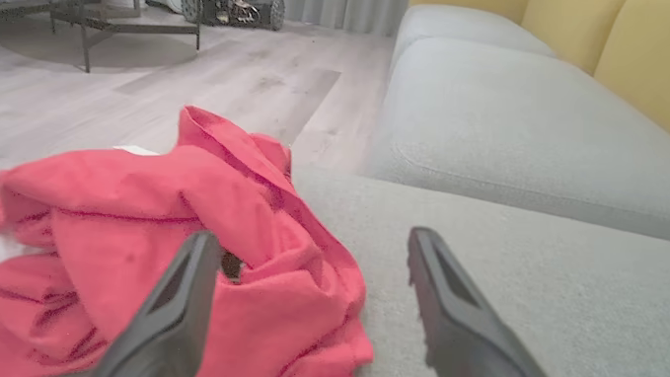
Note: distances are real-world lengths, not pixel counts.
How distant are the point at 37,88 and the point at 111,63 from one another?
44.1 cm

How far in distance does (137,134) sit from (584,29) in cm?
151.3

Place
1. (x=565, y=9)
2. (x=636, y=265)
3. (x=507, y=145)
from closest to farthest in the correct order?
(x=636, y=265) → (x=507, y=145) → (x=565, y=9)

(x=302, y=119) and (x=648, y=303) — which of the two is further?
(x=302, y=119)

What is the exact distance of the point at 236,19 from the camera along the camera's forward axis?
10.538ft

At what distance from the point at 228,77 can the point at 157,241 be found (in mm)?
1975

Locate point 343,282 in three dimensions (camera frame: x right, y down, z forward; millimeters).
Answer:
(5, 60, 304)

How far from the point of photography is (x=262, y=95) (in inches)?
76.81

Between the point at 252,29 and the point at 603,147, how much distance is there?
286.9 centimetres

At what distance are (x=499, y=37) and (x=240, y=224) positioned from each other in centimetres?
177.8

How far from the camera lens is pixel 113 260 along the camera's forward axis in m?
0.230

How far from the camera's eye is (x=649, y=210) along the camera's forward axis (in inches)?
24.98

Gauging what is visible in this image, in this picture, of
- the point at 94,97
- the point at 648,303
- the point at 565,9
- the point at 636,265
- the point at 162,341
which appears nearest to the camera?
the point at 162,341

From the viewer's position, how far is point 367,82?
7.821ft

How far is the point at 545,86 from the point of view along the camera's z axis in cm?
107.3

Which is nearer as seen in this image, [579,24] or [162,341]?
[162,341]

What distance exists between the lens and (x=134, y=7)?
9.978 ft

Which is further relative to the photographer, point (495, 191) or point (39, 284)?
point (495, 191)

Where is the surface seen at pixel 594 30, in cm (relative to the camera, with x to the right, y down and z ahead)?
(84.8, -51.9, 161.9)

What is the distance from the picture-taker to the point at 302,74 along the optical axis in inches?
91.95

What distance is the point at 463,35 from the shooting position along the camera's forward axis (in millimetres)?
1724

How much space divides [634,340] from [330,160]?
1192 mm

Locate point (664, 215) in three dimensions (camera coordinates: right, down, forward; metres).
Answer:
(0.423, 0.035, 0.631)
